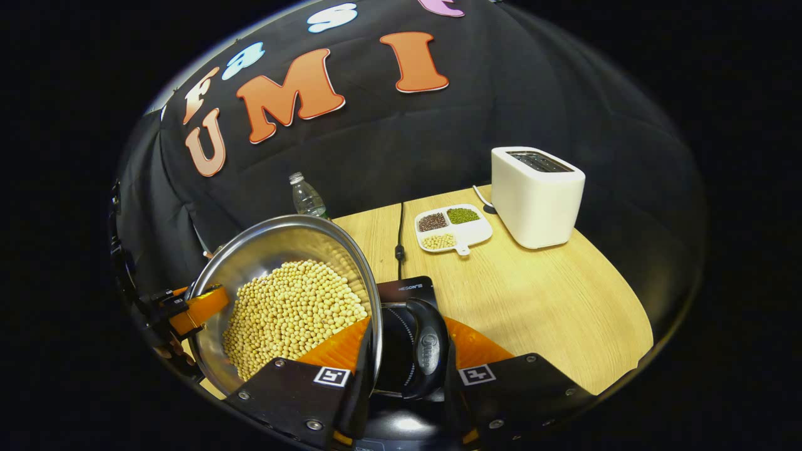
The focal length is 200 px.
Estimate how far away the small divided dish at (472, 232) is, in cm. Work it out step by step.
True size: about 15.3 cm
Opposite edges: (416, 237), (490, 224)
Apparent size = sqrt((490 - 416)^2 + (237 - 224)^2) = 75 px
Distance from the camera = focal length * true size / apparent size = 200 * 15.3 / 75 = 40.8 cm
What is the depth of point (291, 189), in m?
0.629
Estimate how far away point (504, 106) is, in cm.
44.1
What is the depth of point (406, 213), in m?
0.528
